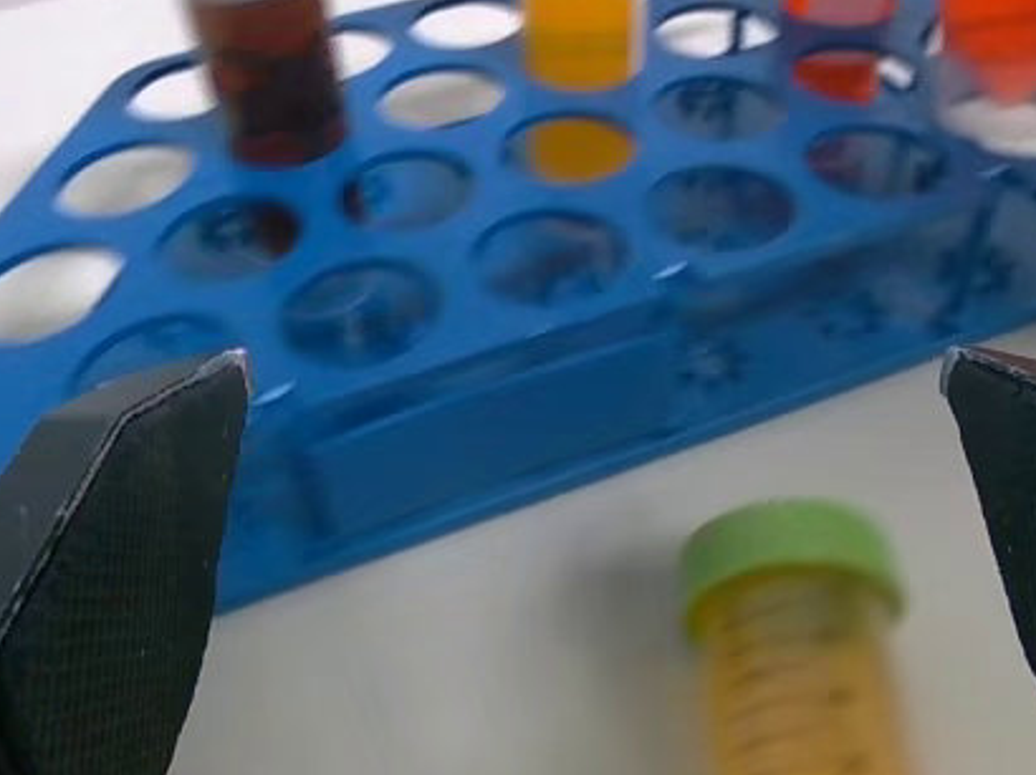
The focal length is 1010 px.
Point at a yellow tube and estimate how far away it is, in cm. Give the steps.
Position in the image: (794, 589)
Opposite edges: (714, 723), (893, 694)
Size in the image = sqrt((893 - 714)^2 + (723 - 694)^2) = 181 px
Physical size: about 2.5 cm
Depth = focal length * physical size / size in the image = 1010 * 2.5 / 181 = 14.0 cm
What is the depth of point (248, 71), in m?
0.200
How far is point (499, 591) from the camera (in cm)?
18.4
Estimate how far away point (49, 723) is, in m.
0.061
